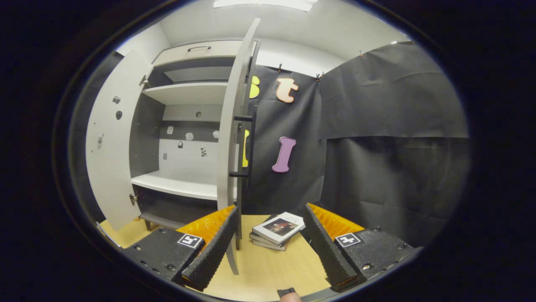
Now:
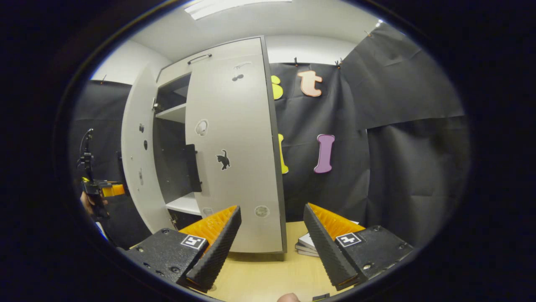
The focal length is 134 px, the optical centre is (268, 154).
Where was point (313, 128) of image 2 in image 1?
[278, 130]
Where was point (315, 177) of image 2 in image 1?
[272, 175]
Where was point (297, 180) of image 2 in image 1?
[255, 175]
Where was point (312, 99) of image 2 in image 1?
[283, 104]
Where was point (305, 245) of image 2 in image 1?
[260, 234]
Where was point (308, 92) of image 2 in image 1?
[281, 97]
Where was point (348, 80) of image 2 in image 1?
[322, 93]
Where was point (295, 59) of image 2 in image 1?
[279, 65]
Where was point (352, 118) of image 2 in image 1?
[316, 127]
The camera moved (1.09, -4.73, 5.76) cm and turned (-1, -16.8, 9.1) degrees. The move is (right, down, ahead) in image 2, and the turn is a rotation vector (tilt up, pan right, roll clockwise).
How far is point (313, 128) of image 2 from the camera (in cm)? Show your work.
Same point in image 1: (278, 130)
Lens distortion: small
Corrected for the turn = (278, 130) rotated by (1, 16.8, -9.1) degrees = (315, 121)
Disparity in y = 121 - 128 = -7 px, too small to triangulate
Estimated depth ≈ 82.7 cm
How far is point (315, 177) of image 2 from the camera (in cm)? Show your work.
Same point in image 1: (272, 175)
Lens distortion: small
Corrected for the turn = (272, 175) rotated by (1, 16.8, -9.1) degrees = (316, 170)
Disparity in y = 170 - 177 = -7 px, too small to triangulate
Estimated depth ≈ 84.3 cm
